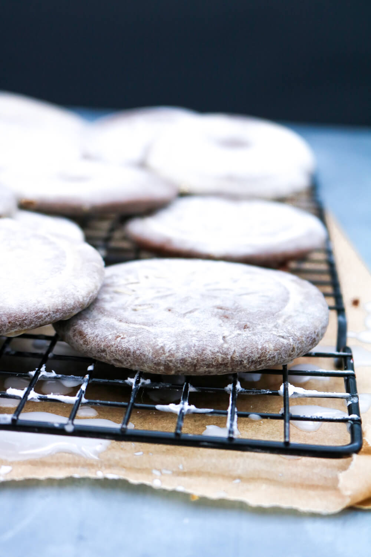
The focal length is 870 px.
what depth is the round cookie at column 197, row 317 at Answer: Around 268 millimetres.
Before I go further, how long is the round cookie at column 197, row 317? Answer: Around 85 millimetres.
